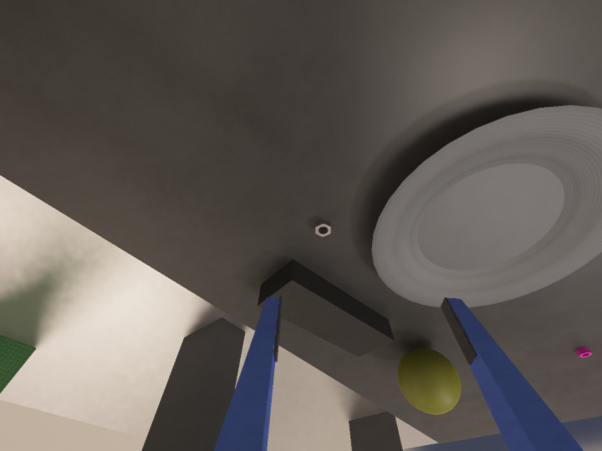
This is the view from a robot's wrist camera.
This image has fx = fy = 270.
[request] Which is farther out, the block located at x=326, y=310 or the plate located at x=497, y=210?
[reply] the block
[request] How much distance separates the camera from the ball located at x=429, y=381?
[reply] 12.1 inches
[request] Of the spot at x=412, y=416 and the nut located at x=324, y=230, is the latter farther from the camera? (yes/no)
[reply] no
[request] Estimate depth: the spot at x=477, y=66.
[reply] 6.3 inches
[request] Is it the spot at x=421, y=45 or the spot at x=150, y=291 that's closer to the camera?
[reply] the spot at x=421, y=45
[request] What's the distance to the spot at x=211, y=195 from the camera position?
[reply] 8.5 inches
